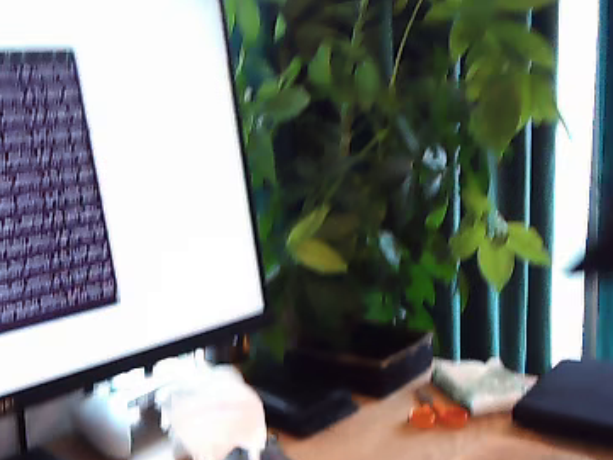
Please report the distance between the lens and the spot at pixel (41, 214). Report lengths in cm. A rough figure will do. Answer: Its depth is about 55 cm.
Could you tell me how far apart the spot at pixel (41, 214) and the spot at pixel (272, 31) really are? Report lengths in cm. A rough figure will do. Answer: That's roughly 44 cm.
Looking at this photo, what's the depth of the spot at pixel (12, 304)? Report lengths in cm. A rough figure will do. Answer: Close to 53 cm.
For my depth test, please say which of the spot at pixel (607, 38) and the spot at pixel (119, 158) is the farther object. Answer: My answer is the spot at pixel (607, 38).
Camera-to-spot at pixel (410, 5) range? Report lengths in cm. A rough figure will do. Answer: Close to 95 cm.
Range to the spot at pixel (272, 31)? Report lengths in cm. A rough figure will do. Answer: It's 90 cm away.
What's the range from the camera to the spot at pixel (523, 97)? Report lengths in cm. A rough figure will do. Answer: It's roughly 86 cm from the lens.
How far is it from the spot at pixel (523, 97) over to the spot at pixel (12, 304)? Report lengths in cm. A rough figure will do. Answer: About 58 cm, straight-line.
